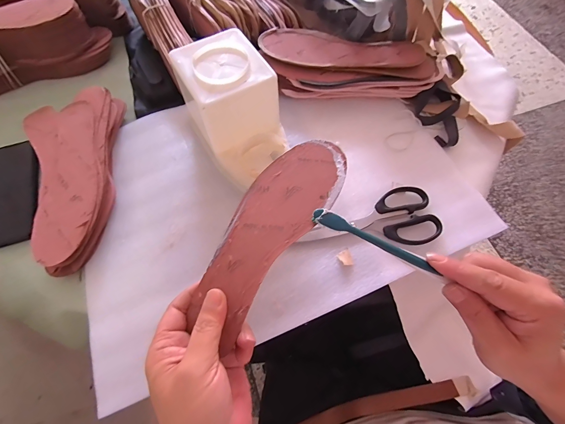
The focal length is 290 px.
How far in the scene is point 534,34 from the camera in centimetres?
155.9

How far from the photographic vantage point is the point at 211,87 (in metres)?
0.320

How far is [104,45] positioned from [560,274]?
1503mm

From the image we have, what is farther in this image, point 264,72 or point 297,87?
point 297,87

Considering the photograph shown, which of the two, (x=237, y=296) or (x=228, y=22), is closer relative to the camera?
(x=237, y=296)

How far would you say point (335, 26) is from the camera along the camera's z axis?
52.0cm

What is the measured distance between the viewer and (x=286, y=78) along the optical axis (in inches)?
17.21

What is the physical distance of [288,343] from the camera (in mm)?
455

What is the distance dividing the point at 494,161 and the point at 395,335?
0.296 m

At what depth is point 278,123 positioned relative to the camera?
0.391m

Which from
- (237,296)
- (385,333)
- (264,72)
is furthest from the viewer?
(385,333)

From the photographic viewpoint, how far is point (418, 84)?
447mm

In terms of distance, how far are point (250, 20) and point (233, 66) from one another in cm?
21.0

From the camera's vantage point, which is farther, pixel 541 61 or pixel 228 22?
pixel 541 61

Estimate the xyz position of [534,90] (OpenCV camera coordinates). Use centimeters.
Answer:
(124.3, -59.8, 141.5)

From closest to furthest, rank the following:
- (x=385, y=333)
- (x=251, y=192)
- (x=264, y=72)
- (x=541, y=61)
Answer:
(x=251, y=192) → (x=264, y=72) → (x=385, y=333) → (x=541, y=61)

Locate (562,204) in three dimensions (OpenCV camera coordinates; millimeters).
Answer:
(1110, -31, 1138)

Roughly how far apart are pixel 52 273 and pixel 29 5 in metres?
0.442

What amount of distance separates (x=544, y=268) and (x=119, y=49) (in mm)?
1447

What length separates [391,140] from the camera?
1.403ft

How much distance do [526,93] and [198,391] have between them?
1.886 metres

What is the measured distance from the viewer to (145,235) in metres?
0.363

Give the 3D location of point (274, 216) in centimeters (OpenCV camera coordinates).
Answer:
(-0.7, 0.4, 26.3)
